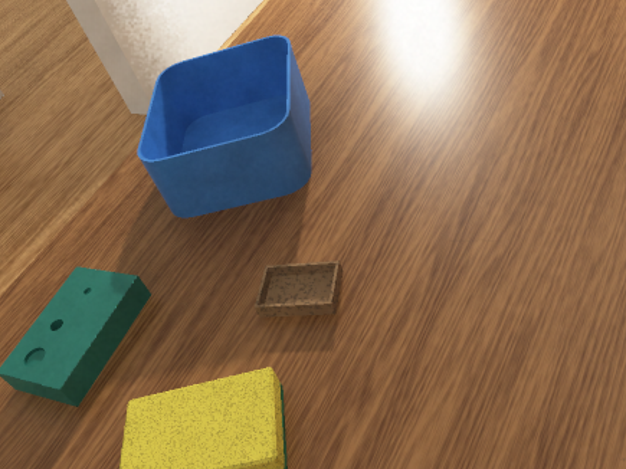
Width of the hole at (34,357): 1.9 centimetres
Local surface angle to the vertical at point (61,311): 90 degrees
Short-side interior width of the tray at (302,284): 4.0 centimetres
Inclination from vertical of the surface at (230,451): 90 degrees
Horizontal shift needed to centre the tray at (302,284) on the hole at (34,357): 22.6 centimetres
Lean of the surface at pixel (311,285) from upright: 90 degrees
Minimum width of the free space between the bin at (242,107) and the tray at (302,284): 10.3 centimetres
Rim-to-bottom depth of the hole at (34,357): 0.4 centimetres
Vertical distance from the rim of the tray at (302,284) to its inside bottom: 1.1 centimetres
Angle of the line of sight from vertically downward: 48 degrees
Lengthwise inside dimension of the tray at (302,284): 6.0 centimetres
